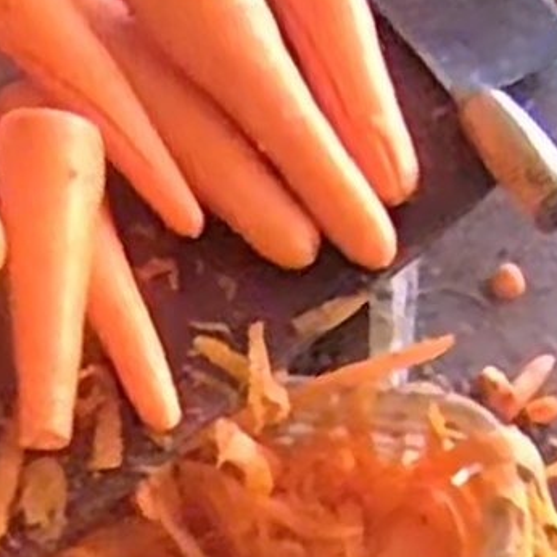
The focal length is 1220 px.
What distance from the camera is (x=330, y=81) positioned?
0.628 meters

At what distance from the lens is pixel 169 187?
0.596m

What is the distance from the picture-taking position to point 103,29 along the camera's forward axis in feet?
2.086

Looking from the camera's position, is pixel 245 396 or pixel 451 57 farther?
pixel 451 57

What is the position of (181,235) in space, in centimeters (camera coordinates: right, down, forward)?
(-4.7, -2.1, 59.7)

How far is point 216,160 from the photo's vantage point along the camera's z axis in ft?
1.966

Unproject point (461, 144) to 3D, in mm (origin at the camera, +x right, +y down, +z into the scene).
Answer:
(96, -70, 646)

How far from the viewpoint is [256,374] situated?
0.564m

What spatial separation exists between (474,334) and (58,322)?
517 millimetres

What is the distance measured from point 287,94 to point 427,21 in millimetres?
130

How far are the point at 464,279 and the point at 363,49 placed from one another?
16.03 inches

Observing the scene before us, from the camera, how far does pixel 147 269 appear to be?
62.0 cm

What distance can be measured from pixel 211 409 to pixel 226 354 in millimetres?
27

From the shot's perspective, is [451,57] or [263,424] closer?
[263,424]

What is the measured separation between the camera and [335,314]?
0.583 meters

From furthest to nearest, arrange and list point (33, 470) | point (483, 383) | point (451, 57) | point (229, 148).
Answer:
point (483, 383)
point (451, 57)
point (229, 148)
point (33, 470)

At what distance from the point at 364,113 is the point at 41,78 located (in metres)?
0.161

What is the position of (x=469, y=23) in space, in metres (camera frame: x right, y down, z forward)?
(0.105, -0.140, 0.680)

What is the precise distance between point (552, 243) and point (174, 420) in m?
0.568

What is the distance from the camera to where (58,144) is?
1.826 ft

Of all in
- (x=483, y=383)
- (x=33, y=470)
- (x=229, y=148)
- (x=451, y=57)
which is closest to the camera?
(x=33, y=470)

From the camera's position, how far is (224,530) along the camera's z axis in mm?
612

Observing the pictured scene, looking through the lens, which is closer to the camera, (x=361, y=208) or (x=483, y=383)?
(x=361, y=208)
